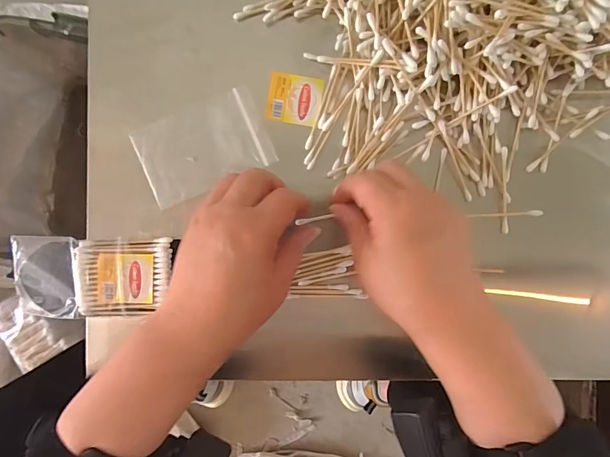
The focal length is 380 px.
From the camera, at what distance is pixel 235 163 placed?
31.2 cm

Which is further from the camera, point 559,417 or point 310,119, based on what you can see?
point 310,119

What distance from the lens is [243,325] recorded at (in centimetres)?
24.0

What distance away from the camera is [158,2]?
303mm

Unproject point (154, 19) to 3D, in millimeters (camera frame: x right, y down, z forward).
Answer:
(-119, -165, 303)

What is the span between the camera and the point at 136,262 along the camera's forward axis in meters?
0.30

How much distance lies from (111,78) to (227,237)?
17.6 centimetres

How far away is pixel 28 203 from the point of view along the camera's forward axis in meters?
0.76

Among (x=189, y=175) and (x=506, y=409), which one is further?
(x=189, y=175)

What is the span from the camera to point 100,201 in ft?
1.02

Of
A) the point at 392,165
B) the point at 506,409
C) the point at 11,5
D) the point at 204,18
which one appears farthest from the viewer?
the point at 11,5

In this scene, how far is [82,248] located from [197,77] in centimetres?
16.4

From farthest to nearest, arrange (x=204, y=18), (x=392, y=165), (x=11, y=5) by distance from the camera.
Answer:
1. (x=11, y=5)
2. (x=204, y=18)
3. (x=392, y=165)

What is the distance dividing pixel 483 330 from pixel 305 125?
0.20 m

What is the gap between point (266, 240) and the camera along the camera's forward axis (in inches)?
9.53

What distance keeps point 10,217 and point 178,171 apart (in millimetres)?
613

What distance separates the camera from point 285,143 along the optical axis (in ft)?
1.03

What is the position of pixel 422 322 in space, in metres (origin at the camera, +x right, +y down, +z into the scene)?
(0.072, 0.058, 0.236)

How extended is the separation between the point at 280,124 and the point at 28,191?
27.09 inches

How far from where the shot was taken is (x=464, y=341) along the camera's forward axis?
8.93 inches

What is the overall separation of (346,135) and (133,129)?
0.17 metres

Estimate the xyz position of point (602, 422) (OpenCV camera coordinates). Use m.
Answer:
(0.453, 0.295, 0.585)
